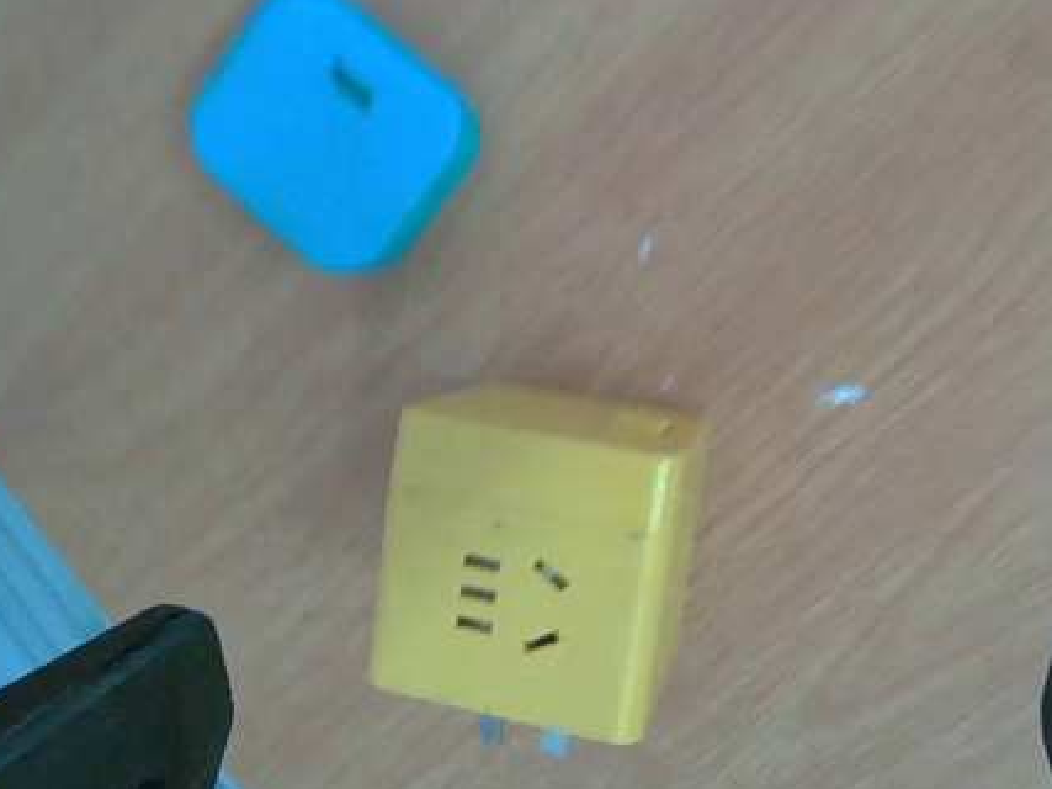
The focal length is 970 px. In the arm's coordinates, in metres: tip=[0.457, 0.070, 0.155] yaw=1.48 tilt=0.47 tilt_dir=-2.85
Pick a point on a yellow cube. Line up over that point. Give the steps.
Yellow cube: at (543, 509)
Going straight down, the gripper lands at: (751, 448)
Gap right in the image ≈ -0.036 m
Gap up in the image ≈ -0.004 m
Image right, in the arm's axes = (cos(yaw), sin(yaw)) = (cos(1.48), sin(1.48)) = (0.091, 0.996)
Image up, in the arm's axes = (-sin(yaw), cos(yaw)) = (-0.996, 0.091)
Move = gap right × image right + gap up × image up = -0.036 × (0.091, 0.996) + (-0.004) × (-0.996, 0.091) = (0.001, -0.036) m
New position = tip + move = (0.457, 0.070) + (0.001, -0.036) = (0.458, 0.034) m
Length of the move = √(0.001² + (-0.036)²) = 0.036 m
Lined up already (within 0.02 m)? 0.036 ≥ 0.02, so no
